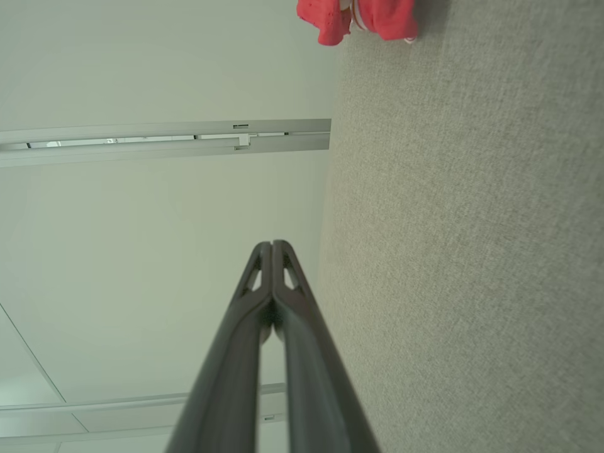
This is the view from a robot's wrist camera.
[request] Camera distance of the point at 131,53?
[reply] The camera is 50.7 cm from the point at 131,53.
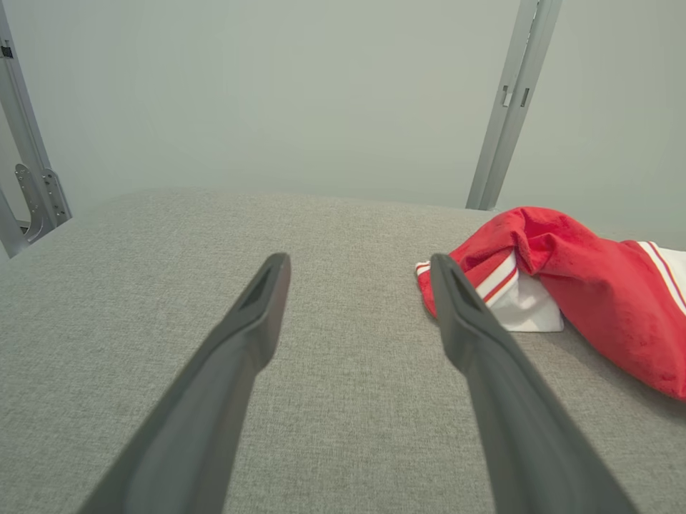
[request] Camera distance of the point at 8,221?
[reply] The camera is 63.6 cm from the point at 8,221.
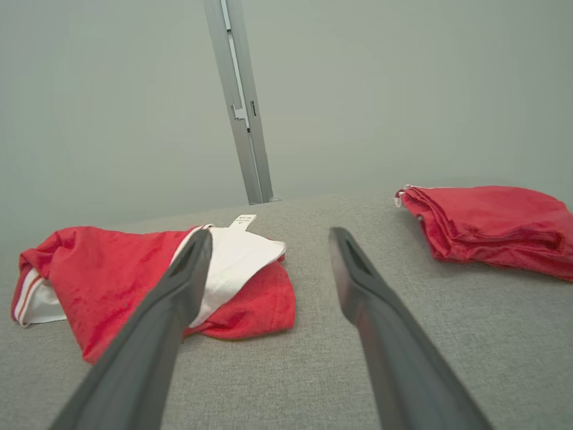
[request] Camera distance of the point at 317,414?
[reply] The camera is 19.8 cm from the point at 317,414.
